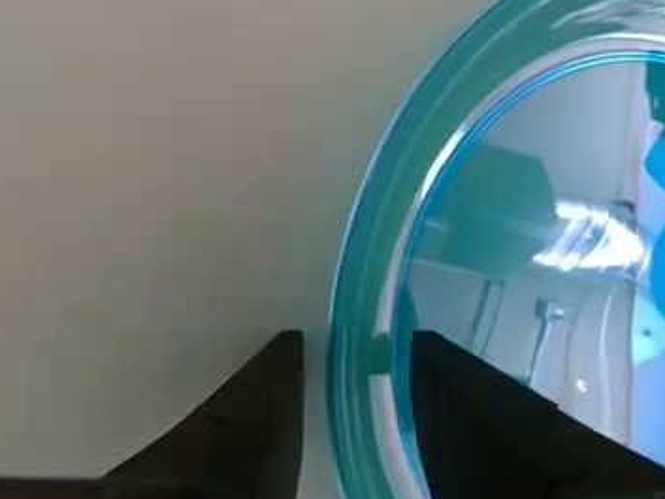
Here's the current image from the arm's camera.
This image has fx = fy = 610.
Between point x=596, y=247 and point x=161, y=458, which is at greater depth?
Point x=596, y=247

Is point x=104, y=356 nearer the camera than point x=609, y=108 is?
Yes

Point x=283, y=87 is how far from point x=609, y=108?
69 mm

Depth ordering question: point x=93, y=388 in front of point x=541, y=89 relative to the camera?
Yes

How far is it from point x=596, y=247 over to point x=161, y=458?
99 mm

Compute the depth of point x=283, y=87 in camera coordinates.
97 mm

